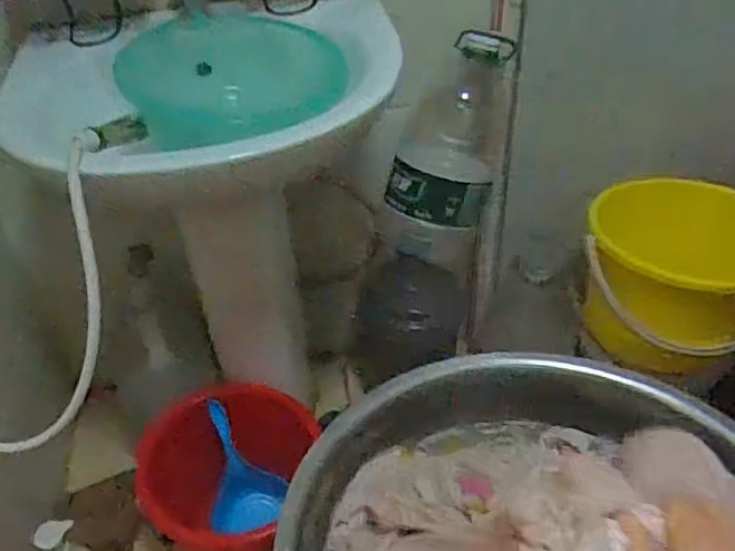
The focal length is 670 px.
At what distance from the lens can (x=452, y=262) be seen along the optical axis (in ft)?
4.50

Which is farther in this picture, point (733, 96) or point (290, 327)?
point (733, 96)

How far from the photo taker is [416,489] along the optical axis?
60.3cm

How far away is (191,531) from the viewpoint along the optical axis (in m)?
1.13

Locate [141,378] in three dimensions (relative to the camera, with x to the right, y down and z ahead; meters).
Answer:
(-0.446, 0.203, 1.266)

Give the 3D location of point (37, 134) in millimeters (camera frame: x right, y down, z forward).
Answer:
(-415, -177, 814)

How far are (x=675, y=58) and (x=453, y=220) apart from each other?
2.526 ft

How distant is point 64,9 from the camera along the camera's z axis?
92.7cm

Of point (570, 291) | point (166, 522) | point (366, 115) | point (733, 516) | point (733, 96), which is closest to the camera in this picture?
point (733, 516)

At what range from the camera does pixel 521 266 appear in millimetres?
1400

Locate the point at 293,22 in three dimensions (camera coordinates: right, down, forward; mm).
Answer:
(-109, -357, 983)

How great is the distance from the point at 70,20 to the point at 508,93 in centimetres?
70.1

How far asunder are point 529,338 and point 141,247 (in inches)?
31.24

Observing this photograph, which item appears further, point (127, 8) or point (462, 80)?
point (462, 80)

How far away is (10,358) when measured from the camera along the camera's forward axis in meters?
1.08

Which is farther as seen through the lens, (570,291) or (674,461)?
(570,291)

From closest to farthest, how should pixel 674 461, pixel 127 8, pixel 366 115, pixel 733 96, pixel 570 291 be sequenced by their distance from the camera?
pixel 674 461, pixel 366 115, pixel 127 8, pixel 570 291, pixel 733 96

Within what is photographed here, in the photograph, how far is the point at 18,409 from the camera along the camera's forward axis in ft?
3.55

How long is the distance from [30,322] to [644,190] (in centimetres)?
103.9

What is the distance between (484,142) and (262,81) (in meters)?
0.49

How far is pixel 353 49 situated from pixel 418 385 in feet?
1.63

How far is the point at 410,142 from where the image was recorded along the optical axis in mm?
1248

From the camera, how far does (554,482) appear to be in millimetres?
450
